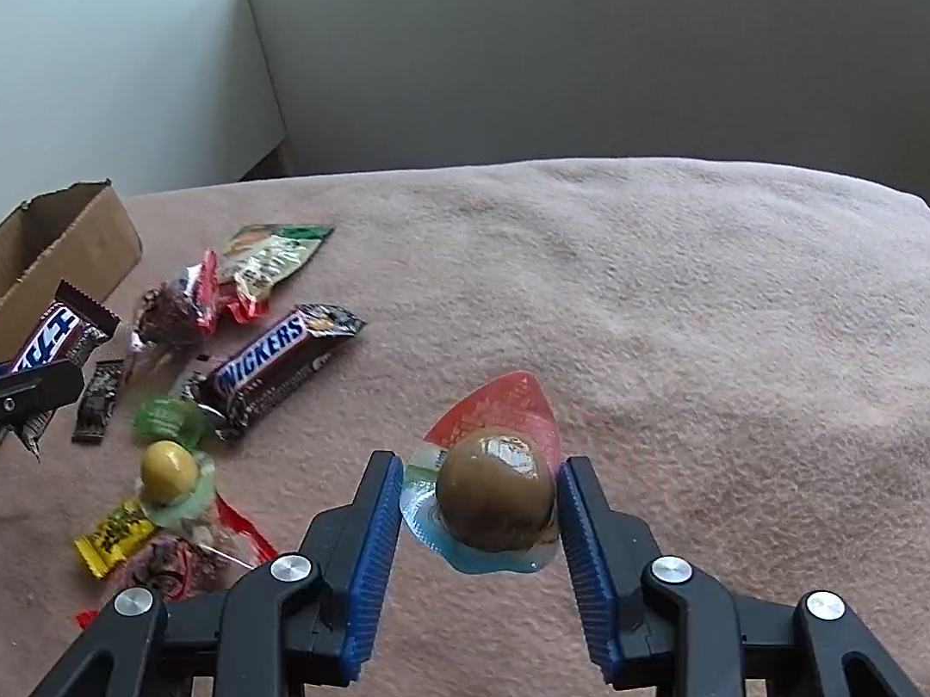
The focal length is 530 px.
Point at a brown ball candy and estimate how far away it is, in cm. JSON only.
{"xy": [497, 490], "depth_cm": 10.2}
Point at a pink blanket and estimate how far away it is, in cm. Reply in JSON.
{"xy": [779, 367], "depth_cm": 19.9}
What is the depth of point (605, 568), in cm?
7.6
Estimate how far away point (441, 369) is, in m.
0.231
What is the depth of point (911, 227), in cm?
26.1
